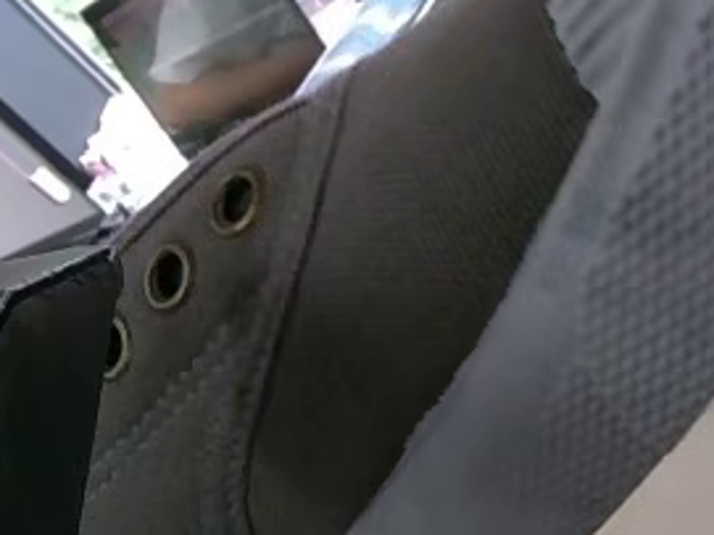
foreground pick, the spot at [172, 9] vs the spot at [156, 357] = the spot at [156, 357]
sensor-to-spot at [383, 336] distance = 0.109 m
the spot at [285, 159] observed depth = 0.117 m
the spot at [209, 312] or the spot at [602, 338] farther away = the spot at [209, 312]
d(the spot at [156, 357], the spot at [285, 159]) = 0.027 m
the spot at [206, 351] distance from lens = 0.119 m
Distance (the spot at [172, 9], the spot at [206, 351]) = 0.842 m
